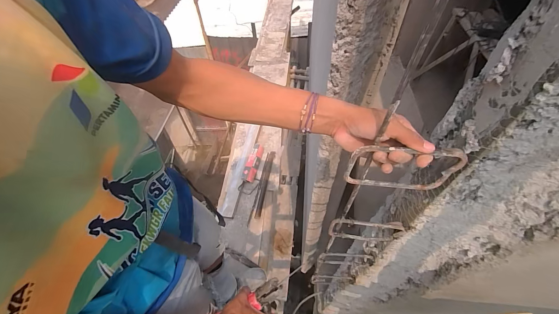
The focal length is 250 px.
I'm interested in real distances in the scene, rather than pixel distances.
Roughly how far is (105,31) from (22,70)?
0.254ft

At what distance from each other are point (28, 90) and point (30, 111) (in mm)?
14

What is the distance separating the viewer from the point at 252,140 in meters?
1.885

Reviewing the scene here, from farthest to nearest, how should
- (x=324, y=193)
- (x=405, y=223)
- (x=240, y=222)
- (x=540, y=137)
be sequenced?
(x=240, y=222), (x=324, y=193), (x=405, y=223), (x=540, y=137)

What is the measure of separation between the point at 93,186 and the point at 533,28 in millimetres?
443

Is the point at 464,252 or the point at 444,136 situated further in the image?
the point at 464,252

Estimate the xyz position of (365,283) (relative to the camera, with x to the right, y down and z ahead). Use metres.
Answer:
(0.311, 0.456, 0.915)

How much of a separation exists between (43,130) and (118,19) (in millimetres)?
118

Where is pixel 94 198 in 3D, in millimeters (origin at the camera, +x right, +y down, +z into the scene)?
(-173, 38, 237)

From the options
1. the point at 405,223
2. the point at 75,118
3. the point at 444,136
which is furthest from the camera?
the point at 405,223

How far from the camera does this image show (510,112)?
27.4 centimetres

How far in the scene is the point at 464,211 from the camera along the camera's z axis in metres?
0.418

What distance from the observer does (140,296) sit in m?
0.382

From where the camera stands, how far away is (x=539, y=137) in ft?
0.907

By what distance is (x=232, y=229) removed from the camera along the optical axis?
139.9 centimetres

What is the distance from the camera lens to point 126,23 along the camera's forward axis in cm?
23.6

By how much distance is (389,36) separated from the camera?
0.808 meters

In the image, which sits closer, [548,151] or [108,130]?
[108,130]

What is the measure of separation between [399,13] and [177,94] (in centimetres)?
72.8

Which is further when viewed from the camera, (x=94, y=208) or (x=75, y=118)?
(x=94, y=208)

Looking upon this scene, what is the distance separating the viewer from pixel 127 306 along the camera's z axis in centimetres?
36.6

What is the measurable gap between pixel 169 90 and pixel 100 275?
23.5 centimetres

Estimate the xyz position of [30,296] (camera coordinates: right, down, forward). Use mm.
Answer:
(-187, 105, 190)
